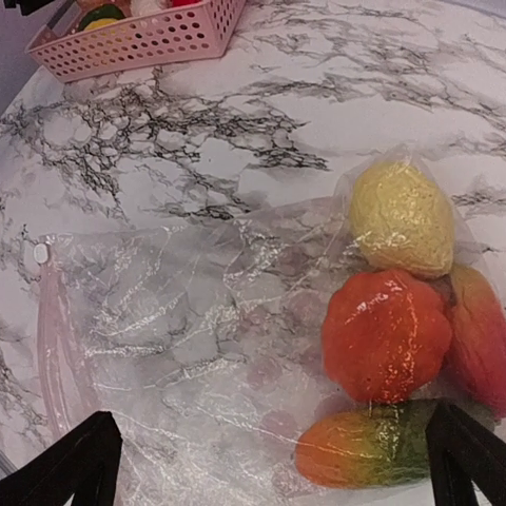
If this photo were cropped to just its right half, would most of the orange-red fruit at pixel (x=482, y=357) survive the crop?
Yes

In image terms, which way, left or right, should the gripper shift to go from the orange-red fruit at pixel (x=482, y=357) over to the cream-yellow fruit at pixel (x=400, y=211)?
Left

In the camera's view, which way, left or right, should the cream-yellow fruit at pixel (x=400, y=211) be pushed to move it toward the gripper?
Left

